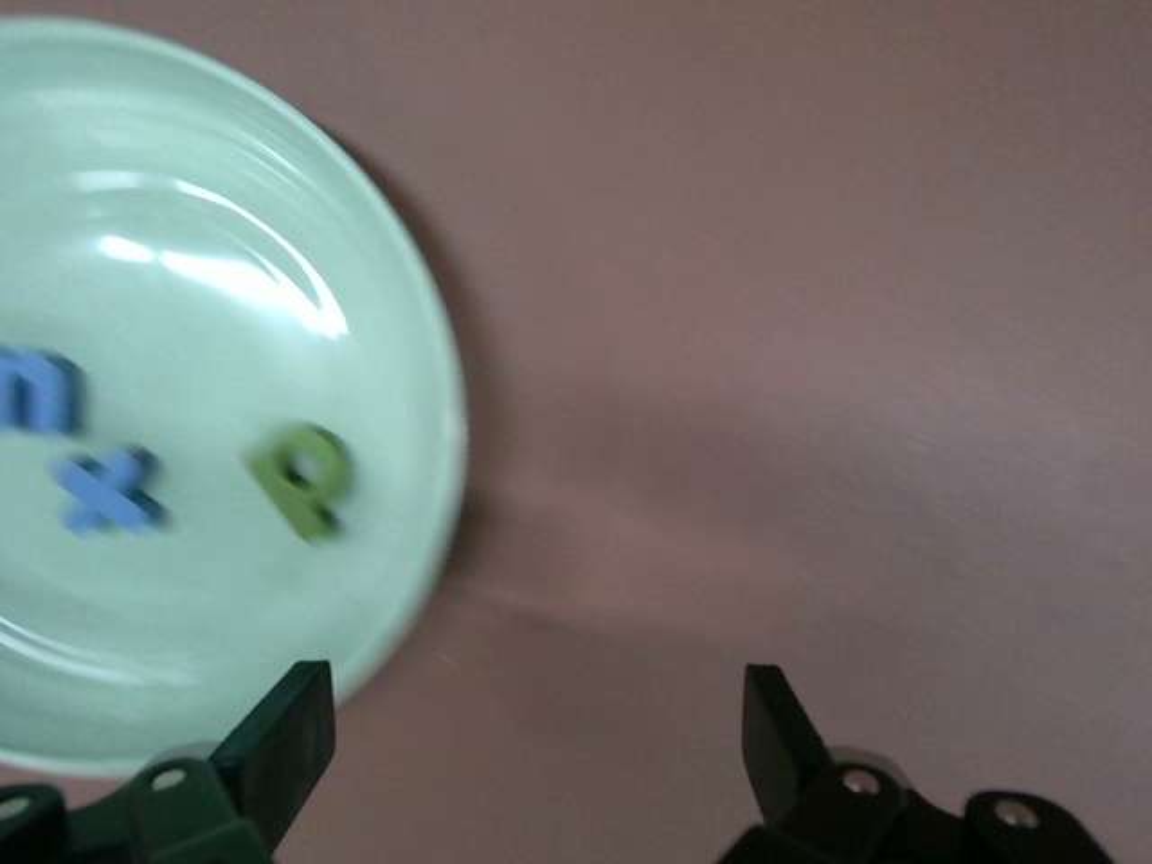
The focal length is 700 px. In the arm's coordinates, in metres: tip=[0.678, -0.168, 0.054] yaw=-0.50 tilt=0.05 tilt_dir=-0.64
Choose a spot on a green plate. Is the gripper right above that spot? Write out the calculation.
Green plate: pixel (386, 324)
Where the gripper would land: (540, 618)
Error right in the picture ≈ -0.041 m
Error up in the picture ≈ 0.092 m
Picture right, in the arm's axes = (cos(yaw), sin(yaw)) = (cos(-0.50), sin(-0.50)) = (0.878, -0.479)
Picture up, in the arm's axes = (-sin(yaw), cos(yaw)) = (0.479, 0.878)
Move = error right · picture right + error up · picture up = -0.041 · (0.878, -0.479) + 0.092 · (0.479, 0.878) = (0.008, 0.100) m
New position = tip + move = (0.678, -0.168) + (0.008, 0.100) = (0.686, -0.068) m
Distance to move = √(0.008² + 0.100²) = 0.100 m
Lined up (within 0.02 m)? 0.100 ≥ 0.02, so no
